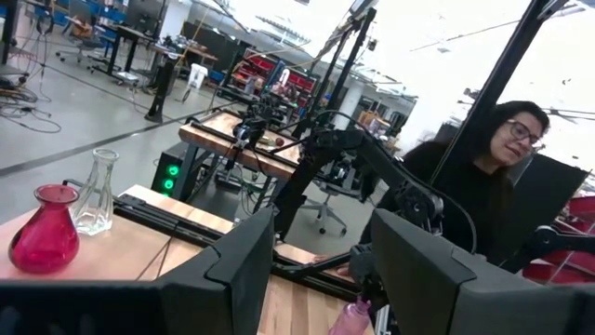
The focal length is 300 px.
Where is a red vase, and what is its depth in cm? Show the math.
Position in the image: (44, 245)
Endpoints: (32, 272), (72, 188)
Size in the image = √((72 − 32)² + (272 − 188)²) = 93 px
True size ≈ 10.7 cm
Depth = focal length × true size ÷ size in the image = 300 × 10.7 ÷ 93 = 34.5 cm
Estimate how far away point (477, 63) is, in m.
4.484
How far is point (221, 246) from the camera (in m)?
0.074
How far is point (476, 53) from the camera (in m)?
4.449
